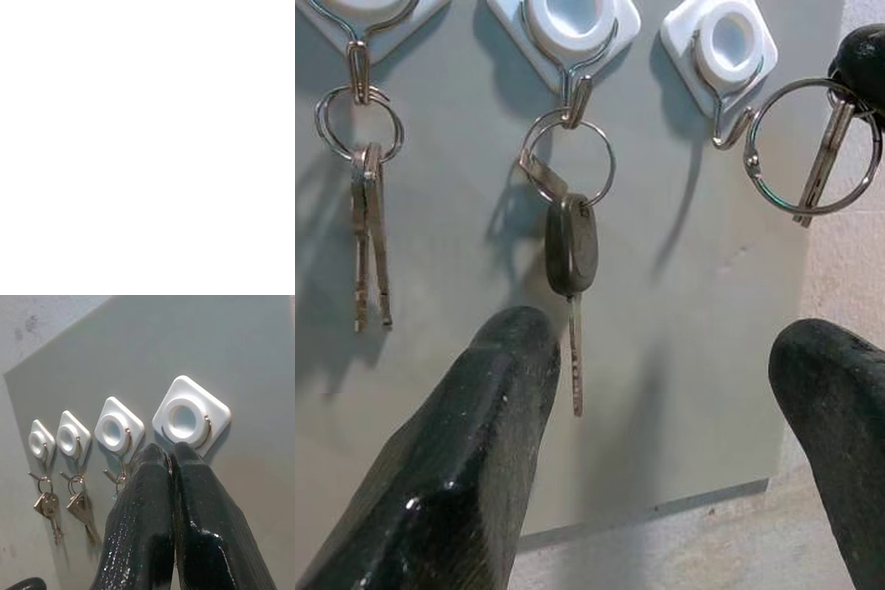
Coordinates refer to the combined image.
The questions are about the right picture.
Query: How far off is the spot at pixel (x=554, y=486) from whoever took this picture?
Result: 231 mm
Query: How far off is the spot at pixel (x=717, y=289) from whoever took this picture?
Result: 233 mm
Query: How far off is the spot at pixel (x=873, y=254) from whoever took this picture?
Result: 282 mm
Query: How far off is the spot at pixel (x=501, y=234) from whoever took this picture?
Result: 187 mm
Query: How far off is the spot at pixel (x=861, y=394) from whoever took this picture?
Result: 70 mm
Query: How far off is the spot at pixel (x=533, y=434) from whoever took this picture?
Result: 86 mm
